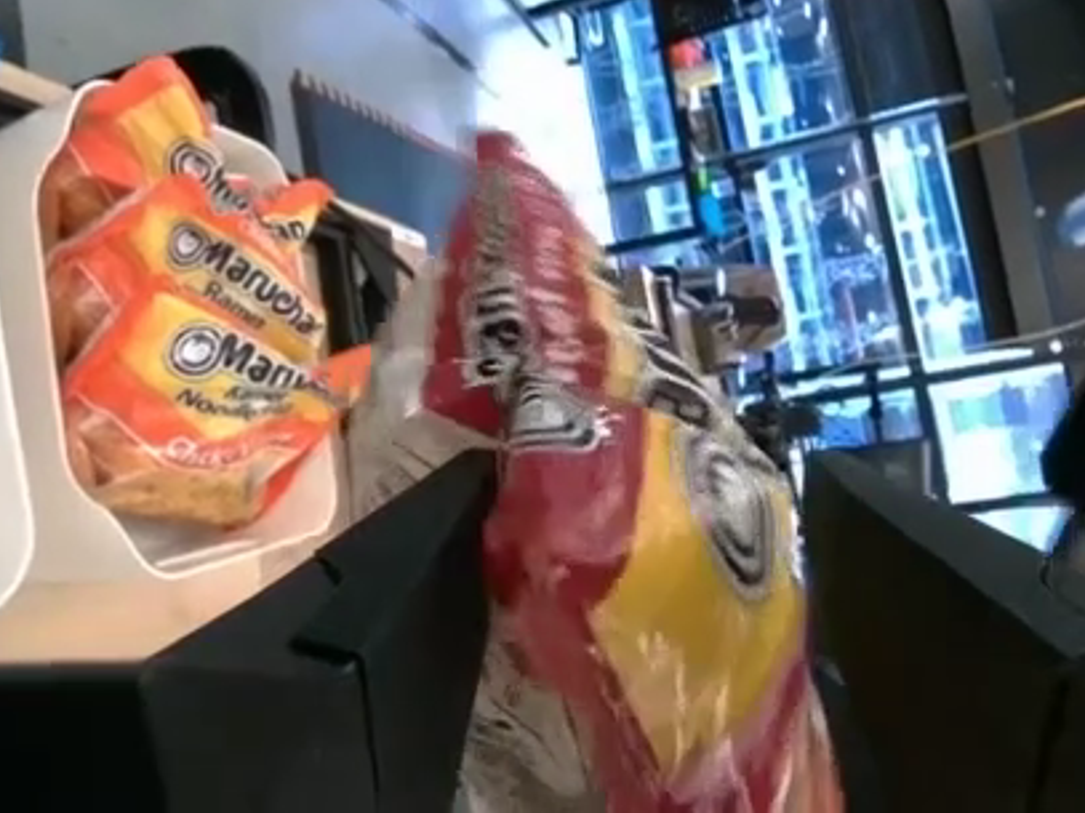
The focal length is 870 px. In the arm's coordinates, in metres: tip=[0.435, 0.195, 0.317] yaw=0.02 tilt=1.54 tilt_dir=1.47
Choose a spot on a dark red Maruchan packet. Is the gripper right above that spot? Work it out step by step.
Dark red Maruchan packet: at (649, 715)
Where the gripper would land: (651, 494)
Offset right in the image ≈ 0.007 m
Offset up in the image ≈ -0.026 m
Image right, in the arm's axes = (cos(yaw), sin(yaw)) = (cos(0.02), sin(0.02)) = (1.000, 0.020)
Image up, in the arm's axes = (-sin(yaw), cos(yaw)) = (-0.020, 1.000)
Move = offset right × image right + offset up × image up = 0.007 × (1.000, 0.020) + (-0.026) × (-0.020, 1.000) = (0.008, -0.026) m
Goal = tip + move = (0.435, 0.195) + (0.008, -0.026) = (0.443, 0.169) m
Length of the move = √(0.008² + (-0.026)²) = 0.027 m
Lined up (within 0.02 m)? 0.027 ≥ 0.02, so no
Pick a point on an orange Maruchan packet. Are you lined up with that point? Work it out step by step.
Orange Maruchan packet: at (198, 411)
Where the gripper would land: (651, 494)
Offset right in the image ≈ 0.067 m (measured parallel to the ground, though from here the point appears left of the landing spot)
Offset up in the image ≈ 0.211 m
Image right, in the arm's axes = (cos(yaw), sin(yaw)) = (cos(0.02), sin(0.02)) = (1.000, 0.020)
Image up, in the arm's axes = (-sin(yaw), cos(yaw)) = (-0.020, 1.000)
Move = offset right × image right + offset up × image up = 0.067 × (1.000, 0.020) + 0.211 × (-0.020, 1.000) = (0.063, 0.212) m
Goal = tip + move = (0.435, 0.195) + (0.063, 0.212) = (0.498, 0.407) m
Length of the move = √(0.063² + 0.212²) = 0.221 m
Lined up (within 0.02 m)? 0.221 ≥ 0.02, so no
